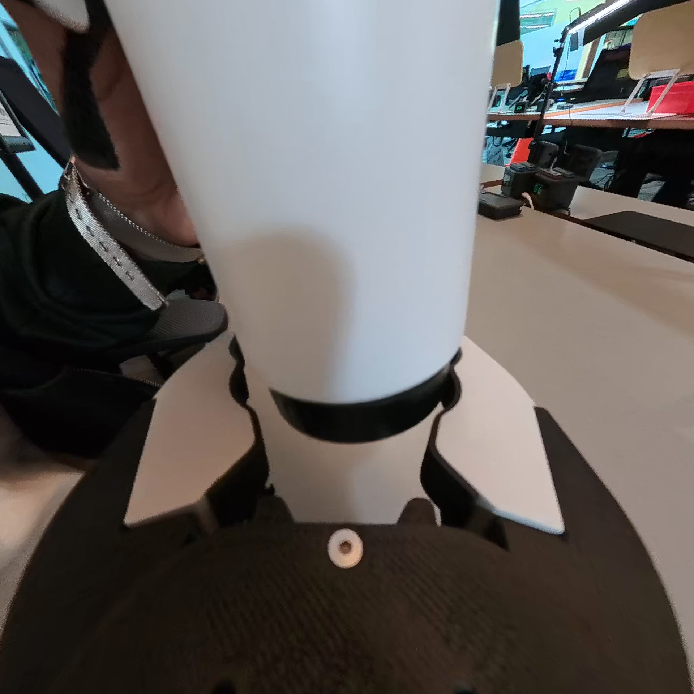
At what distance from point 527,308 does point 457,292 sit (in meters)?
0.296

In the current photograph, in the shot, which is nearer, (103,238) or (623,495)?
(103,238)

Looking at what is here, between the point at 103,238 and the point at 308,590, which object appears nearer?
the point at 308,590

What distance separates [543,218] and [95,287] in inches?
24.86

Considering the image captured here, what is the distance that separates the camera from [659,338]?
266 mm

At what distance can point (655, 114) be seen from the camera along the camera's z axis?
137.2 cm

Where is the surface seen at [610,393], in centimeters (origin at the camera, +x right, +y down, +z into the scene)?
(20.5, 3.6, 22.6)

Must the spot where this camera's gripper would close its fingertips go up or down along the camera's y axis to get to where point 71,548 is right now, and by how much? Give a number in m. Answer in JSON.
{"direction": "down", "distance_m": 0.044}

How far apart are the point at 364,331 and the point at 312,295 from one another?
1.5 cm

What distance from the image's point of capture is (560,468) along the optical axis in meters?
0.069

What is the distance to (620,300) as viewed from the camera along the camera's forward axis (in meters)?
0.314

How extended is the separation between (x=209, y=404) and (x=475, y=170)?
0.302 feet

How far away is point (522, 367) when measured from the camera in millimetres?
256

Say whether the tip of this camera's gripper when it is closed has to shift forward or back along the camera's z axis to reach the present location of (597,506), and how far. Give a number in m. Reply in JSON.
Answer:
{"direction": "back", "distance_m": 0.084}

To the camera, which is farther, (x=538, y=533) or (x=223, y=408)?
(x=223, y=408)

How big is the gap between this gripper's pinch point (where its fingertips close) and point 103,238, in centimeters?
13.2

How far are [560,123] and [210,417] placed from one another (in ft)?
8.072

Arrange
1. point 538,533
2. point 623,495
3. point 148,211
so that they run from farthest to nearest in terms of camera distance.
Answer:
1. point 623,495
2. point 148,211
3. point 538,533

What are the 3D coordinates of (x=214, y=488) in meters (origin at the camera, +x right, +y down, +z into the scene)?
(-0.029, 0.031, 0.063)

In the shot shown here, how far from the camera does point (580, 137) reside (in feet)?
5.350

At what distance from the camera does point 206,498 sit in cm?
6.1

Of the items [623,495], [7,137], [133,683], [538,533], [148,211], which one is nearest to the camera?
[133,683]

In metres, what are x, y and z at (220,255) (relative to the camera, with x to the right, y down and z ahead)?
(-0.030, -0.022, 0.069)

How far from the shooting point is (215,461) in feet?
0.226

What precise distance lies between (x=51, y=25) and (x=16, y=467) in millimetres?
292

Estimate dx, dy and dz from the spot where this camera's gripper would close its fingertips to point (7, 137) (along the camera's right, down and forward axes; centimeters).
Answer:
(-58.2, -35.1, 35.3)

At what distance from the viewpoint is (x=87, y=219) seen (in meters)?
0.142
